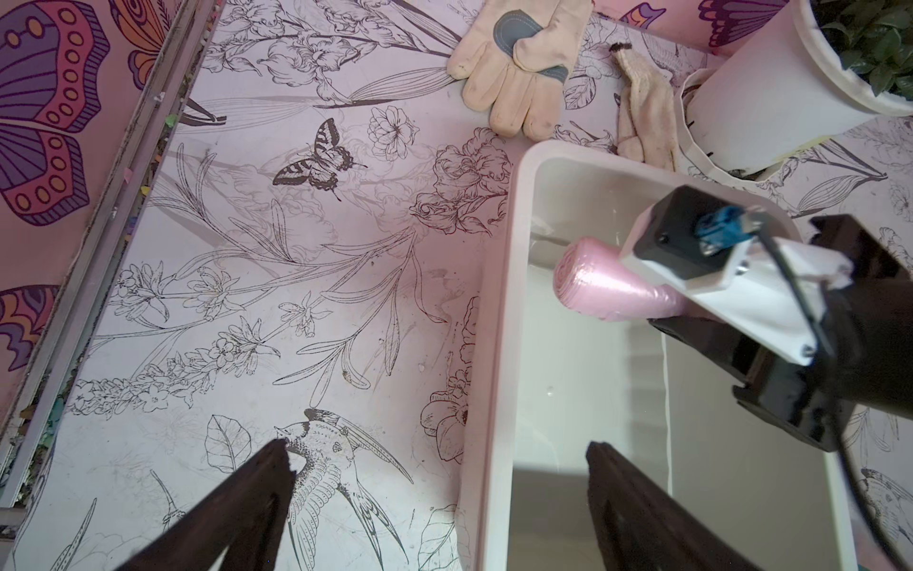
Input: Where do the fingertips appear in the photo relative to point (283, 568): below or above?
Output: In the photo, the fingertips are above point (283, 568).
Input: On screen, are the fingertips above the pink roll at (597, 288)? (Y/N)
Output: N.
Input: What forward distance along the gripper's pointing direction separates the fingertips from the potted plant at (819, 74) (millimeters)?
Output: Approximately 271 millimeters.
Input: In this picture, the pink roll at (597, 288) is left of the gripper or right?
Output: Easy: right.
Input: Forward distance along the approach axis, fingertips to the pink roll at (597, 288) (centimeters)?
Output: Looks like 9.3 centimeters.
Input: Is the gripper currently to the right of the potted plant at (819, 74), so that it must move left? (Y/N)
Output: N
